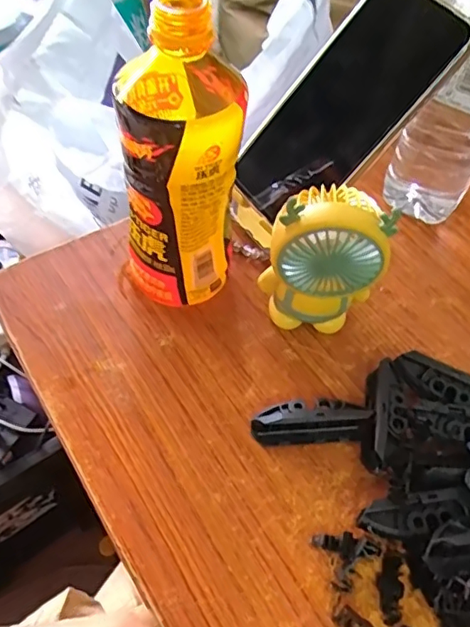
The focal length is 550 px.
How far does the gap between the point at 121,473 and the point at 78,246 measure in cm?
17.8

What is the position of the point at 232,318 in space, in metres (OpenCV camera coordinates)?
(-0.002, 0.004, 0.386)

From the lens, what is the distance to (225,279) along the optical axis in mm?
387

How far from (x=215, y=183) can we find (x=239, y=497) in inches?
6.94

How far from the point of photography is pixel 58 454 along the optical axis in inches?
24.29

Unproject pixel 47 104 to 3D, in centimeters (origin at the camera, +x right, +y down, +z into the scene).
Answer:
(-22.4, -25.0, 65.4)

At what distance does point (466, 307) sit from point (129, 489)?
0.882 feet

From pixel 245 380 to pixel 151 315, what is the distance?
81mm

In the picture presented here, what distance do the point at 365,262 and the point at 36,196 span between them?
302 millimetres

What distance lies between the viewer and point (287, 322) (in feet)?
1.25

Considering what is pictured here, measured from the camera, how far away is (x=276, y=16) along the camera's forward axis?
0.62 meters

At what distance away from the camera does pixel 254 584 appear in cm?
28.7

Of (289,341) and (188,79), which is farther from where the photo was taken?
(289,341)

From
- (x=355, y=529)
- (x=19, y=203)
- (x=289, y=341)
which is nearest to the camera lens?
(x=355, y=529)

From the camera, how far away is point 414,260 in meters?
0.43

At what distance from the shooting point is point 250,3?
3.515ft

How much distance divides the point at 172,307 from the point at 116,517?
143mm

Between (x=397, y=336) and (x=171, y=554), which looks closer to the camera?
(x=171, y=554)

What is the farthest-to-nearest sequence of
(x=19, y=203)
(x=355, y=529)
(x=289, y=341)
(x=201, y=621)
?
(x=19, y=203)
(x=289, y=341)
(x=355, y=529)
(x=201, y=621)

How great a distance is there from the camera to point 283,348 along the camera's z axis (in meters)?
0.37

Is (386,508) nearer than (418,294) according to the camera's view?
Yes

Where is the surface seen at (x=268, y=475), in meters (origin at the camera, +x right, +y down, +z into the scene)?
(0.019, 0.094, 0.323)

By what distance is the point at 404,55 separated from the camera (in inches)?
13.31
